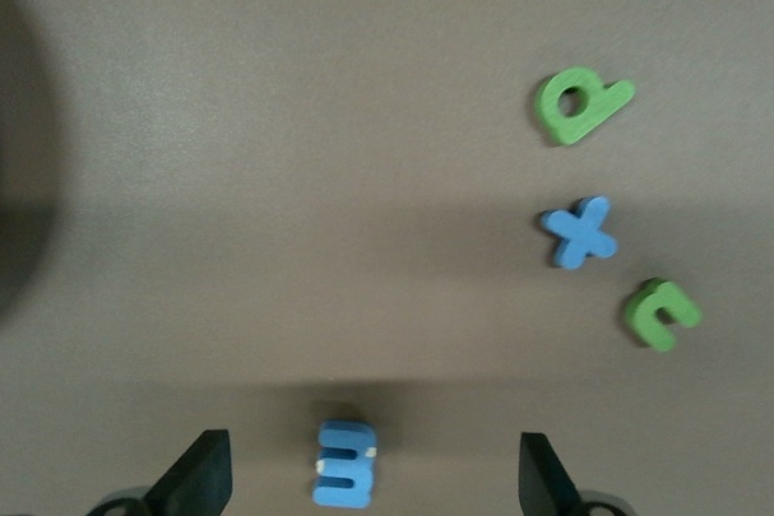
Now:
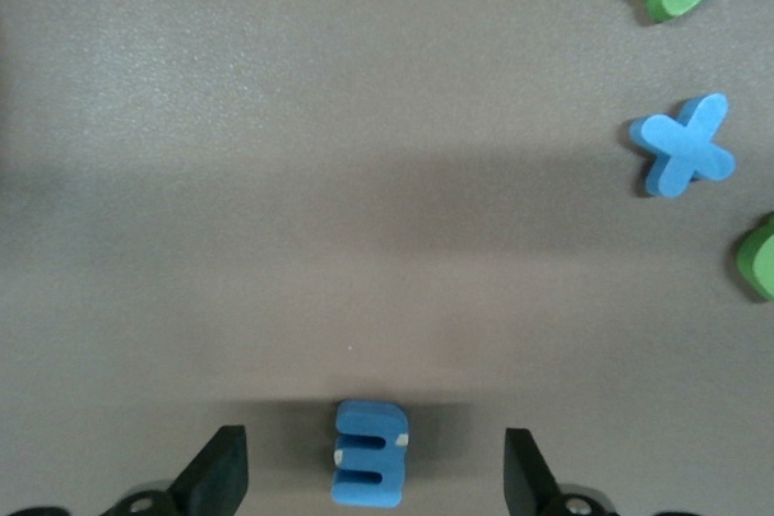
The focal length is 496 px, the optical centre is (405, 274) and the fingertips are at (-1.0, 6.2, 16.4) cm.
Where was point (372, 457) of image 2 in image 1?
[347, 466]
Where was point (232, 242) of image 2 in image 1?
[240, 267]
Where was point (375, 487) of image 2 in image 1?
[349, 491]
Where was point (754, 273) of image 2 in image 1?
[636, 325]
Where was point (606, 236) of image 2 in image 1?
[527, 293]
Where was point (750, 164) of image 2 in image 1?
[629, 246]
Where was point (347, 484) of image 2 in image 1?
[326, 488]
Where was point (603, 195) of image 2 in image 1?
[524, 264]
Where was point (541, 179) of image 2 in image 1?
[477, 246]
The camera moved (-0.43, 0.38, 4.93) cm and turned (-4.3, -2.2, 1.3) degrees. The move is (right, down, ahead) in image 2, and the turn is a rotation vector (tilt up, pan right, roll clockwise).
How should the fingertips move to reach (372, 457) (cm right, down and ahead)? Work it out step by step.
Same point in image 1: (347, 466)
Lens distortion: small
Without the rotation = (347, 466) rotated by (4.3, 2.2, -1.3) degrees = (371, 425)
Parallax in y = 425 - 457 = -32 px
Pixels from centre = 425 - 274 = 151 px
Depth = (focal length * move down - pixels from centre * move ahead) / parallax = (496 * 0.38 - 151 * 4.93) / (-32) = (188.48 - 744.43) / (-32) = -555.95 / (-32) = 17.4 cm
Right of the camera = (x - centre x) * depth / focal length = (372 - 405) * 17.4 / 496 = -1.2 cm
Down from the camera = (y - centre y) * depth / focal length = (457 - 274) * 17.4 / 496 = 6.4 cm
From the fingertips = (right, down, depth) - fingertips = (-1.2, 6.4, 17.4) - (-1.0, 6.2, 16.4) = (-0.2, 0.2, 1.0) cm
If I closed now, would that point be between the fingertips? maybe
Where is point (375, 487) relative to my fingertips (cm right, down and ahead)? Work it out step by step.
Same point in image 1: (349, 491)
Lens distortion: small
Without the rotation = (349, 491) rotated by (4.3, 2.2, -1.3) degrees = (374, 448)
Parallax in y = 448 - 487 = -39 px
Pixels from centre = 448 - 274 = 174 px
Depth = (focal length * move down - pixels from centre * move ahead) / parallax = (496 * 0.38 - 174 * 4.93) / (-39) = (188.48 - 857.82) / (-39) = -669.34 / (-39) = 17.2 cm
Right of the camera = (x - centre x) * depth / focal length = (375 - 405) * 17.2 / 496 = -1.0 cm
Down from the camera = (y - centre y) * depth / focal length = (487 - 274) * 17.2 / 496 = 7.4 cm
From the fingertips = (right, down, depth) - fingertips = (-1.0, 7.4, 17.2) - (-1.0, 6.2, 16.4) = (0.0, 1.2, 0.8) cm
If I closed now, would that point be between the fingertips? maybe
